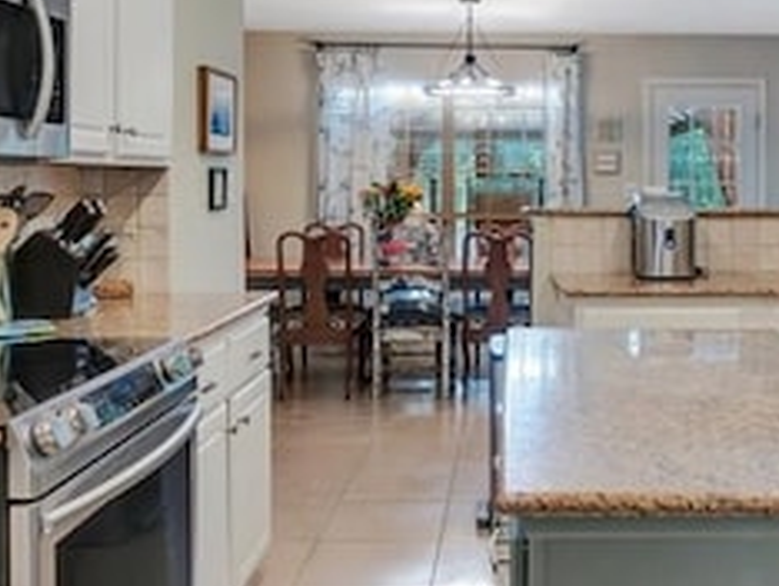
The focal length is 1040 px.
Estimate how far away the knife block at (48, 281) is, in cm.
265.6
